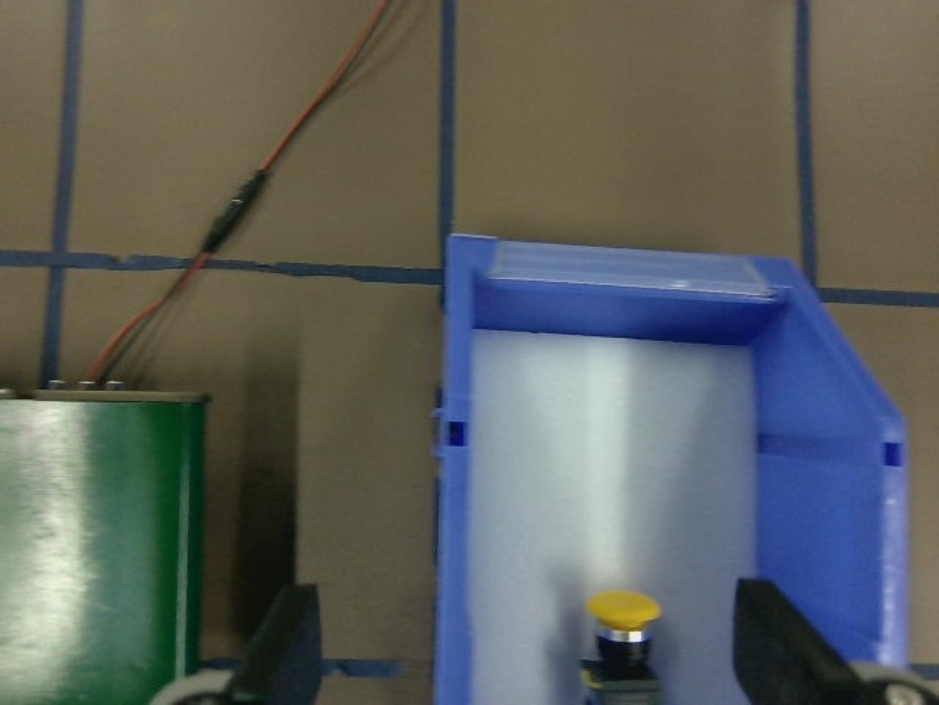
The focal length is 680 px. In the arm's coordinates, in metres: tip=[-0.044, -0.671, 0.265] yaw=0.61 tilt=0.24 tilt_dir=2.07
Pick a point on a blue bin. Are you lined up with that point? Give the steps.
Blue bin: at (829, 470)
Where the gripper would land: (485, 506)
Offset right in the picture: about 0.172 m
Offset up in the picture: about 0.019 m
Picture right, in the arm's axes = (cos(yaw), sin(yaw)) = (cos(0.61), sin(0.61)) = (0.820, 0.573)
Picture up, in the arm's axes = (-sin(yaw), cos(yaw)) = (-0.573, 0.820)
Move = offset right * picture right + offset up * picture up = 0.172 * (0.820, 0.573) + 0.019 * (-0.573, 0.820) = (0.130, 0.114) m
New position = tip + move = (-0.044, -0.671) + (0.130, 0.114) = (0.086, -0.557) m
Length of the move = sqrt(0.130^2 + 0.114^2) = 0.173 m
Lined up (within 0.02 m)? 0.173 >= 0.02, so no
